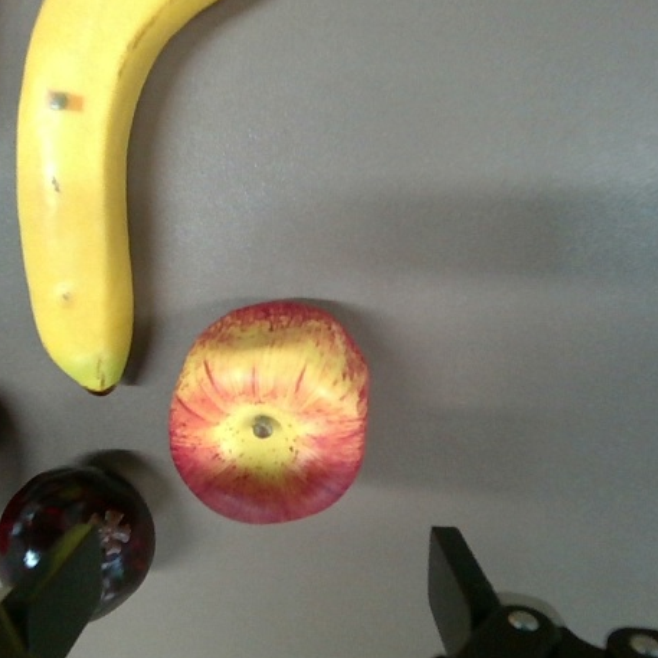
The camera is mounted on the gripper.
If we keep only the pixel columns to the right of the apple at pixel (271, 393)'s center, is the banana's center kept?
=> No.
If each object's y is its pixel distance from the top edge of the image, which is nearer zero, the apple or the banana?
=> The banana.
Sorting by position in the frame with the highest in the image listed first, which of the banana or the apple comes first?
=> The banana.
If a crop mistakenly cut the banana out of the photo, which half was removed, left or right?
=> Left.
